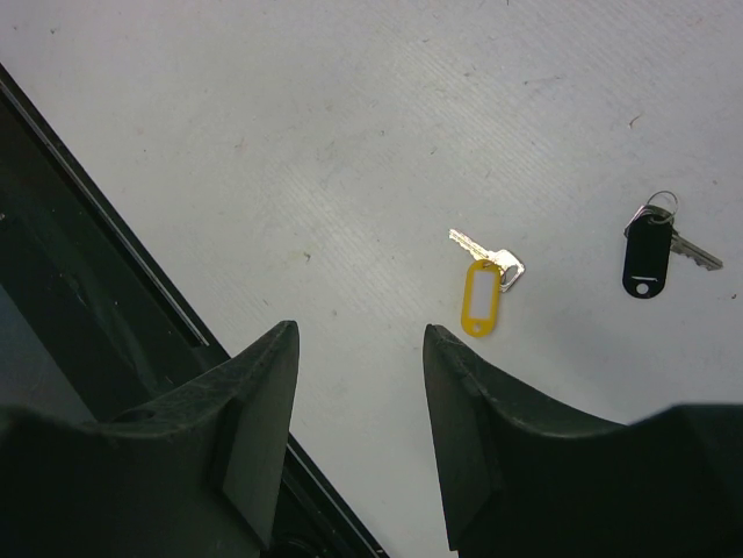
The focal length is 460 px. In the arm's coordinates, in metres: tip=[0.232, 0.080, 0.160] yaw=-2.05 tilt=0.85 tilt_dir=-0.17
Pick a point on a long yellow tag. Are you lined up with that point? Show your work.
Long yellow tag: pixel (483, 273)
Spot straight below the gripper: (445, 289)
Error right in the picture: about 0.025 m
Error up in the picture: about 0.012 m
Picture right, in the arm's axes = (cos(yaw), sin(yaw)) = (cos(-2.05), sin(-2.05)) = (-0.461, -0.887)
Picture up, in the arm's axes = (-sin(yaw), cos(yaw)) = (0.887, -0.461)
Move = error right * picture right + error up * picture up = 0.025 * (-0.461, -0.887) + 0.012 * (0.887, -0.461) = (-0.001, -0.028) m
Target = tip + move = (0.232, 0.080) + (-0.001, -0.028) = (0.231, 0.052) m
Distance to move = sqrt((-0.001)^2 + (-0.028)^2) = 0.028 m
Lined up (within 0.02 m)? 0.028 >= 0.02, so no
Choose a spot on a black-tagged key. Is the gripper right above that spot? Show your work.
Black-tagged key: pixel (648, 237)
Spot straight below the gripper: (445, 289)
Error right in the picture: about 0.117 m
Error up in the picture: about 0.034 m
Picture right, in the arm's axes = (cos(yaw), sin(yaw)) = (cos(-2.05), sin(-2.05)) = (-0.461, -0.887)
Picture up, in the arm's axes = (-sin(yaw), cos(yaw)) = (0.887, -0.461)
Move = error right * picture right + error up * picture up = 0.117 * (-0.461, -0.887) + 0.034 * (0.887, -0.461) = (-0.024, -0.119) m
Target = tip + move = (0.232, 0.080) + (-0.024, -0.119) = (0.208, -0.039) m
Distance to move = sqrt((-0.024)^2 + (-0.119)^2) = 0.121 m
Lined up (within 0.02 m)? 0.121 >= 0.02, so no
